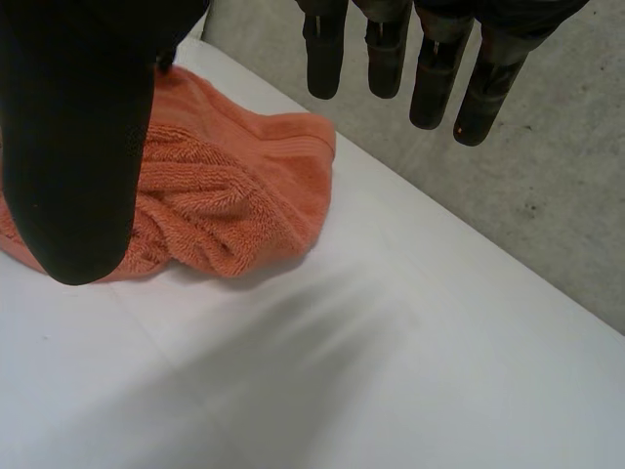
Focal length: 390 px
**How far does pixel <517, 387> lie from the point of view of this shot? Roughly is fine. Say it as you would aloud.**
Thirty-eight centimetres

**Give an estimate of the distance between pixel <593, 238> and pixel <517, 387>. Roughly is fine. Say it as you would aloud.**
Twenty-nine centimetres

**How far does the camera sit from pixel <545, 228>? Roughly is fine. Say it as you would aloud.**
Fifty-seven centimetres

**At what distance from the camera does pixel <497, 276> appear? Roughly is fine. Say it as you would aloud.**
Fifty-three centimetres

